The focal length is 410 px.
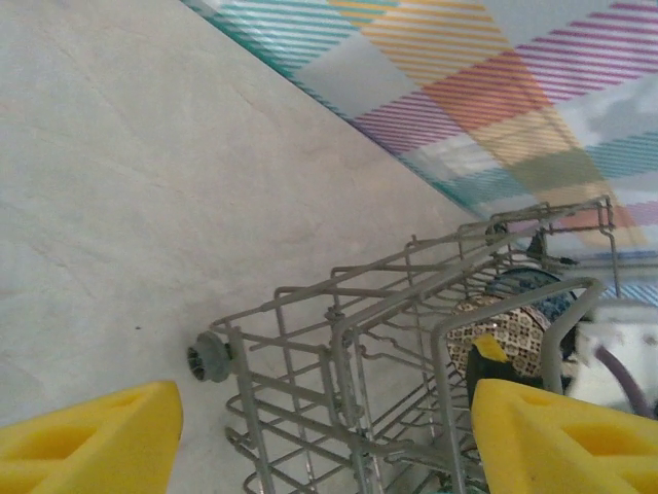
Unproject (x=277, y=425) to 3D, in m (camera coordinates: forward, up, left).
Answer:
(0.335, -0.148, 0.038)

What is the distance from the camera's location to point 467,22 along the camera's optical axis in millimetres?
301

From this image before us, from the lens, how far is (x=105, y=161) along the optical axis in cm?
26.2

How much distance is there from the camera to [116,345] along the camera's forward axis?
0.26 m

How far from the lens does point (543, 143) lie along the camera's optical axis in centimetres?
43.2

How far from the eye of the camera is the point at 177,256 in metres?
0.29

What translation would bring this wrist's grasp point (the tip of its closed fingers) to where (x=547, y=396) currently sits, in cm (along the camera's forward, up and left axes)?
(-1.4, 0.6, -4.4)

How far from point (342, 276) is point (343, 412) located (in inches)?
8.87

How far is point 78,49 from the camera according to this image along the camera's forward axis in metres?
0.26

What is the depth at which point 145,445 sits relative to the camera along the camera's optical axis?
76 millimetres

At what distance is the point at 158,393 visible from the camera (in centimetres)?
8.2

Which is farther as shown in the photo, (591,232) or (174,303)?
(591,232)

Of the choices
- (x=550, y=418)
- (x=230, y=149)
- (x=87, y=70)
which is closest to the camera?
(x=550, y=418)

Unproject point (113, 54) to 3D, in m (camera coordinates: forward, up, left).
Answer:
(0.270, 0.131, 0.142)

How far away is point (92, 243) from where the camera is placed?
0.25m

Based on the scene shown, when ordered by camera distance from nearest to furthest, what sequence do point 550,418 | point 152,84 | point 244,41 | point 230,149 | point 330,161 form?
1. point 550,418
2. point 152,84
3. point 230,149
4. point 244,41
5. point 330,161

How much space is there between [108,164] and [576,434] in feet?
0.93

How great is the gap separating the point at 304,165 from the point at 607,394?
293 millimetres

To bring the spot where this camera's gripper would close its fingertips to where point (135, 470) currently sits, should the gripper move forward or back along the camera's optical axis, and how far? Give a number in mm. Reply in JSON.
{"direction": "back", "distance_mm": 21}

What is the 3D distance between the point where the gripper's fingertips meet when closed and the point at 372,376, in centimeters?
34.8

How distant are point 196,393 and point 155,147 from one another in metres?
0.18

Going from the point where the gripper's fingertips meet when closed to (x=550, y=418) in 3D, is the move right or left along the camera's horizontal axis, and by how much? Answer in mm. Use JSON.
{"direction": "right", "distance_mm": 39}

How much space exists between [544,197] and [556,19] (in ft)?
1.01

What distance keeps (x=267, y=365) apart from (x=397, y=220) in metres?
0.23

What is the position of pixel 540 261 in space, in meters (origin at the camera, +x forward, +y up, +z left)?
(0.551, -0.019, -0.298)

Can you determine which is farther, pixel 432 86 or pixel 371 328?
pixel 371 328

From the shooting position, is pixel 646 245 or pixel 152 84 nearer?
pixel 152 84
